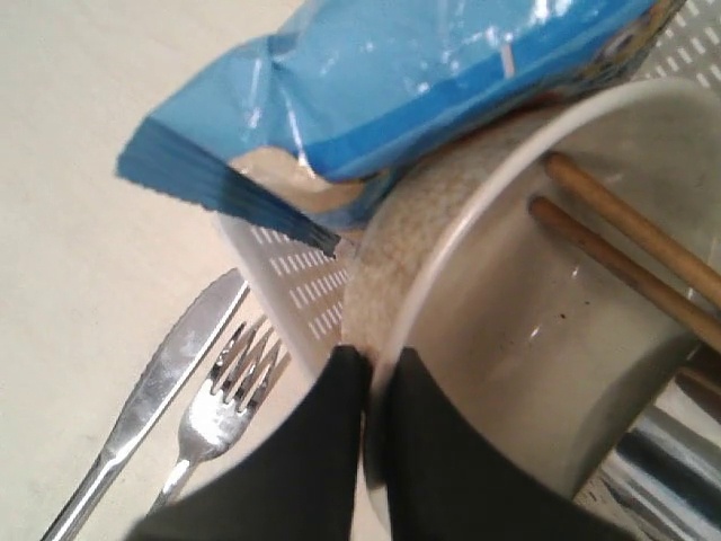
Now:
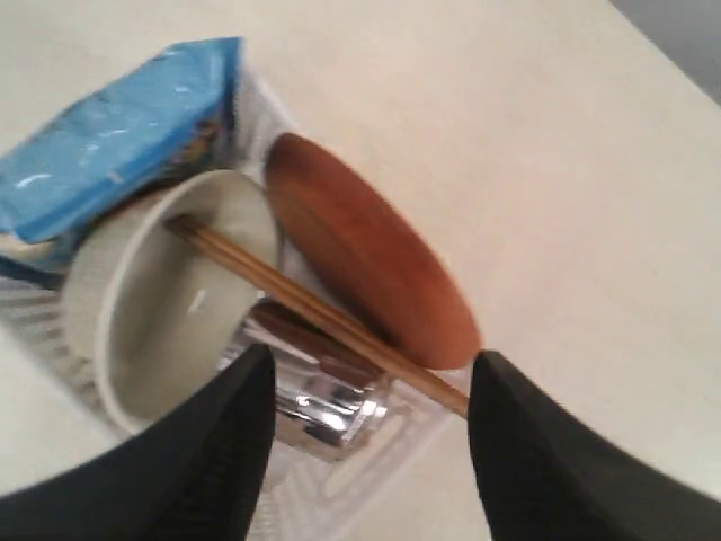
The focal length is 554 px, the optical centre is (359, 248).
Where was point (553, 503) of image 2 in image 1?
on the gripper
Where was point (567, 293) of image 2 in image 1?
out of view
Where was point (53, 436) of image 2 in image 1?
[373, 521]
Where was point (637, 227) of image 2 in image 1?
out of view
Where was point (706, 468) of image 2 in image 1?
out of view
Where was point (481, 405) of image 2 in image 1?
on the gripper
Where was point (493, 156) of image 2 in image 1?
out of view
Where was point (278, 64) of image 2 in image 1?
out of view
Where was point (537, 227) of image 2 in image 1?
out of view
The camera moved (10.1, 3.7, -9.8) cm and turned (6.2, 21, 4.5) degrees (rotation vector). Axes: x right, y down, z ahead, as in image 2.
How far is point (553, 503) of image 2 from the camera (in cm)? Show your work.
In image 1: it moves with the camera, so can't triangulate
Depth ≈ 7.3 cm
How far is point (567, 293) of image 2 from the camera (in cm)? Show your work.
In image 1: out of view, so can't triangulate
Depth ≈ 39.6 cm
